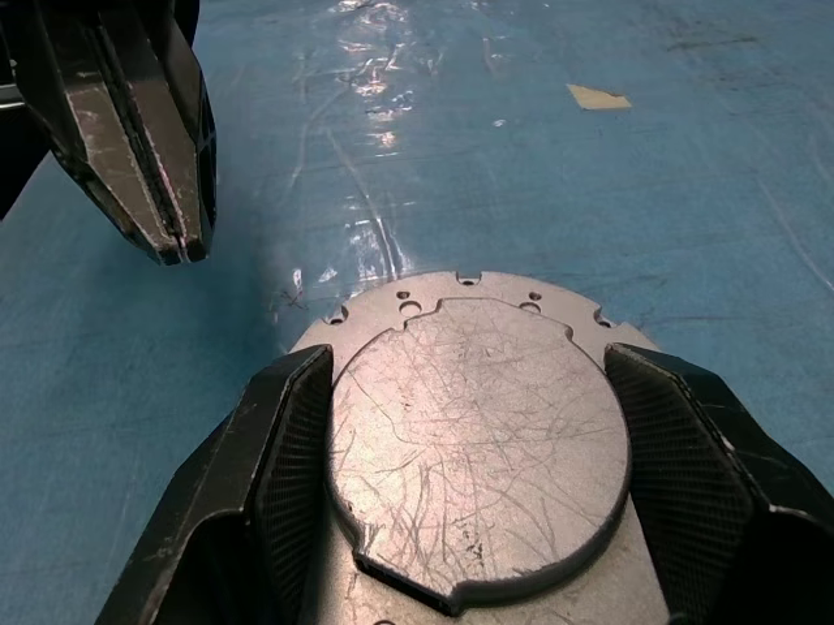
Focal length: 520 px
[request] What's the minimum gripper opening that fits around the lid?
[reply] about 5.1 centimeters
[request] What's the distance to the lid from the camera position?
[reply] about 8.6 centimeters
